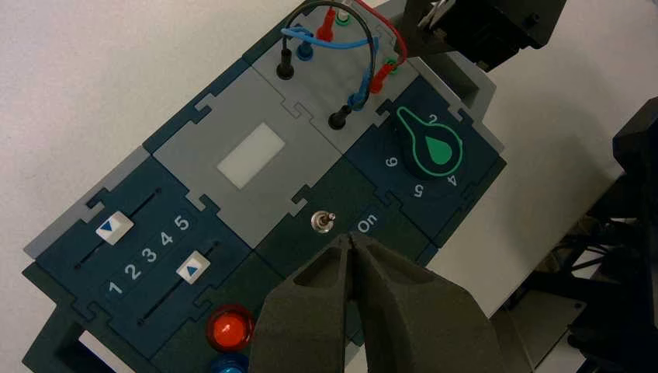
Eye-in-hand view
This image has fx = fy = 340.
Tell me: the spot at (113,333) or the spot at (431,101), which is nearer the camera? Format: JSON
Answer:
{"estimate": "spot at (113,333)"}
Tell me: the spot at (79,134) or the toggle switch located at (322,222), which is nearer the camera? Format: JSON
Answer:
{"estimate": "toggle switch located at (322,222)"}
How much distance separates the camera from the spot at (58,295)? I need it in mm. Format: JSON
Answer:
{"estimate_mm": 216}
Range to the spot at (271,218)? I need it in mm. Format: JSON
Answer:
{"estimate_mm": 249}
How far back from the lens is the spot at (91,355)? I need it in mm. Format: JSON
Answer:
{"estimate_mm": 237}
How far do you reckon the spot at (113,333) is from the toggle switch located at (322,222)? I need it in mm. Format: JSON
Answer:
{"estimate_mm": 158}
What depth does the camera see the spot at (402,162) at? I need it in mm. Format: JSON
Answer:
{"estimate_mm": 273}
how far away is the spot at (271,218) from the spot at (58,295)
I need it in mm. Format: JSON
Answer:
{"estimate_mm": 145}
